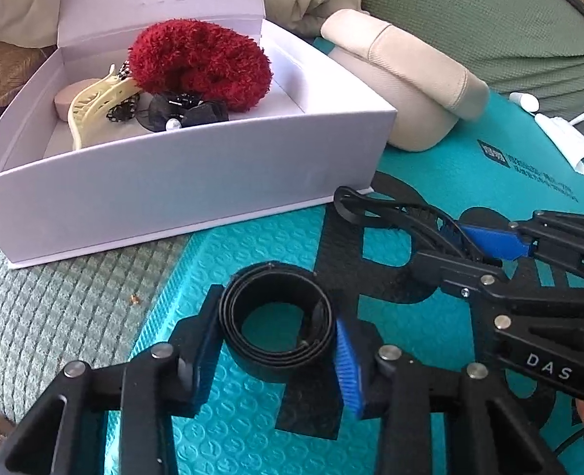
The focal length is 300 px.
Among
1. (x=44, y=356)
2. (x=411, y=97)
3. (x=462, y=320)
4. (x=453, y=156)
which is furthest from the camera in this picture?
(x=453, y=156)

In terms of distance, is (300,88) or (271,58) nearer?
(300,88)

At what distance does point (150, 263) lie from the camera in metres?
0.136

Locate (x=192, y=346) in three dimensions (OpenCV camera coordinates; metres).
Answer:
(-0.029, 0.033, 0.082)

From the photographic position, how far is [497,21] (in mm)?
400

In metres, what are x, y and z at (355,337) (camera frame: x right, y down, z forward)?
(0.020, 0.032, 0.091)

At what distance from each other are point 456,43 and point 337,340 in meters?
0.672

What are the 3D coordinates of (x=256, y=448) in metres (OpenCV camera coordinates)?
(-0.012, 0.079, 0.092)

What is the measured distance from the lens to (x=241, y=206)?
152 millimetres

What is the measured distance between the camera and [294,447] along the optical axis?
0.309 feet

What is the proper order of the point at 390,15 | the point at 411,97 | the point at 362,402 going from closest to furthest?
1. the point at 362,402
2. the point at 411,97
3. the point at 390,15

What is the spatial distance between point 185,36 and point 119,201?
0.128 metres

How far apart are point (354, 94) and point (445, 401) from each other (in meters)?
0.169

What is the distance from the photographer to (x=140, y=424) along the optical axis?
0.051m

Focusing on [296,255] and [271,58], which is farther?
[271,58]

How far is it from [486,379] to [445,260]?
7.8cm

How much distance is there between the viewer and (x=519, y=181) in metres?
0.253

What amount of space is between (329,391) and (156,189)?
0.370ft

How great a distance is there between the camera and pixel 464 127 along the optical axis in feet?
0.988

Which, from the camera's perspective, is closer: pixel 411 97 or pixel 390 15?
pixel 411 97

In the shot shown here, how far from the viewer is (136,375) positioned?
66 mm

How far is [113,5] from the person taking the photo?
7.58 inches

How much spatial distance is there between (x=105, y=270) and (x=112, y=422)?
74 mm
